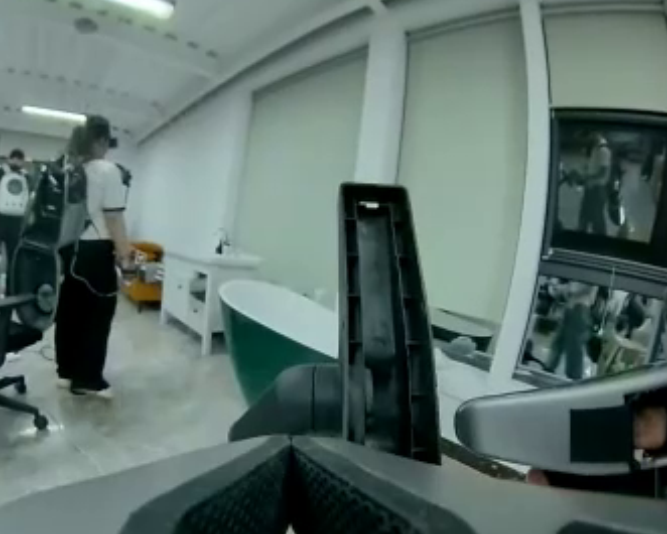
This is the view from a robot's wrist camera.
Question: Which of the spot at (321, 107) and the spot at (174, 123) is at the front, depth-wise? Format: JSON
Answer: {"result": "spot at (321, 107)"}

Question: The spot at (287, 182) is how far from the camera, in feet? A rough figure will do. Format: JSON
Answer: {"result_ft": 8}

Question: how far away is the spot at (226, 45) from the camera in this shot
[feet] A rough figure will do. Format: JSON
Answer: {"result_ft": 8}

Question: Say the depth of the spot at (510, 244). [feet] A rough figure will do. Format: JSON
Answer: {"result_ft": 5}

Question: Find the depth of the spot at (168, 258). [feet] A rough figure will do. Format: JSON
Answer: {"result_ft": 9}

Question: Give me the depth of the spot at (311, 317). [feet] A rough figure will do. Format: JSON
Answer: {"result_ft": 6}

